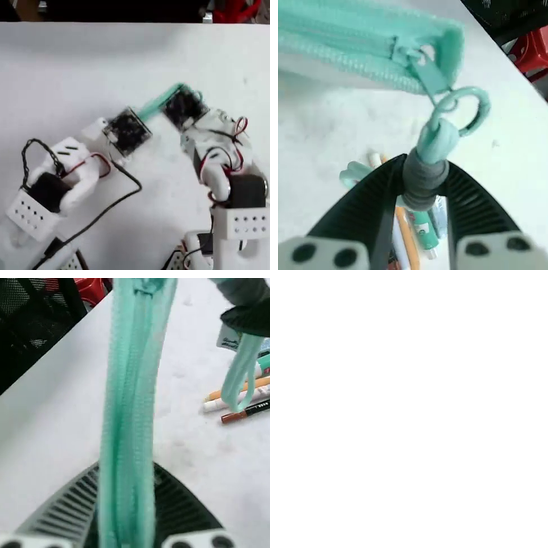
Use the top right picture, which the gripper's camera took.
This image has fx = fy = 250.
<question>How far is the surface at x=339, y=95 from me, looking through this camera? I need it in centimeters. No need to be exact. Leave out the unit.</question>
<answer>30</answer>
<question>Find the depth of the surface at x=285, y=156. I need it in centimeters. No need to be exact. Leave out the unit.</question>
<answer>25</answer>
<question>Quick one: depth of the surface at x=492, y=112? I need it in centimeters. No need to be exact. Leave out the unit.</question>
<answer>40</answer>
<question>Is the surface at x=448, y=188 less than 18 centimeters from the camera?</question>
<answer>yes</answer>
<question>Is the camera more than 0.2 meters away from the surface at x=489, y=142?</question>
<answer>yes</answer>
